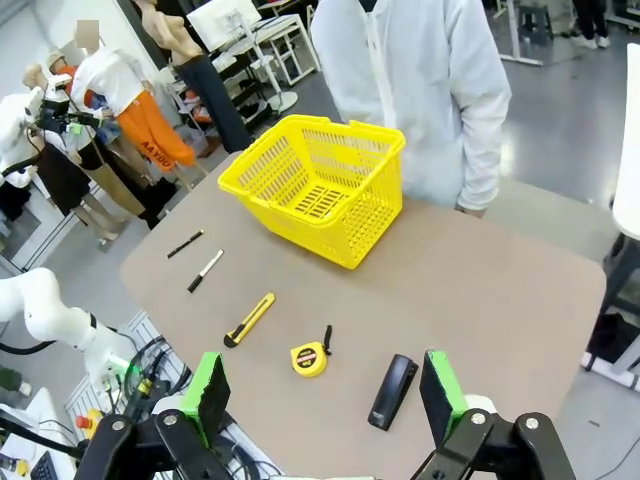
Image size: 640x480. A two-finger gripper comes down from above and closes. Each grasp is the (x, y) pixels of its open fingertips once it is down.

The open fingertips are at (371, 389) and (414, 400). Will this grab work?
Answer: Yes

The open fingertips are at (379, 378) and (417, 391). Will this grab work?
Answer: Yes

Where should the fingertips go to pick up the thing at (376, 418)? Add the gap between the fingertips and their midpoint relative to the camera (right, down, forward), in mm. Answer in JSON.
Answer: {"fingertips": [[373, 386], [415, 399]], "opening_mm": 73, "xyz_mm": [116, 224, 533]}

